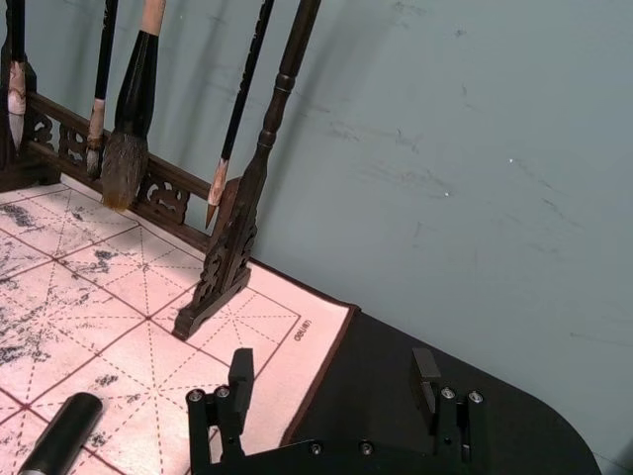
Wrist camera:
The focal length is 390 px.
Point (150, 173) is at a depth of 326 mm.
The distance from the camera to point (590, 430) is 409 mm.
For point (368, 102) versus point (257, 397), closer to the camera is point (257, 397).
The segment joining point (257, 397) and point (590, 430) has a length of 369 mm.
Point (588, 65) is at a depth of 312 mm.
